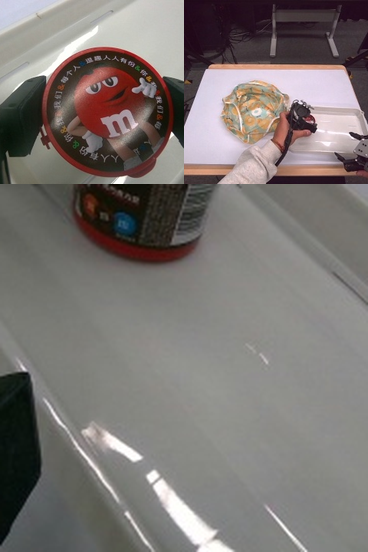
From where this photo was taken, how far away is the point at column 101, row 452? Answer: 152 mm
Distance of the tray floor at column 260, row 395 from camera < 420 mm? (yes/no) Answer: yes
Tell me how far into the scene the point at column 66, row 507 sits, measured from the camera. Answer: 139 mm
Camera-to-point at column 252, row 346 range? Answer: 199 mm
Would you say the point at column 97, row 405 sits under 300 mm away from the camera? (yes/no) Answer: yes
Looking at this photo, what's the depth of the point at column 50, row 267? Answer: 193 mm
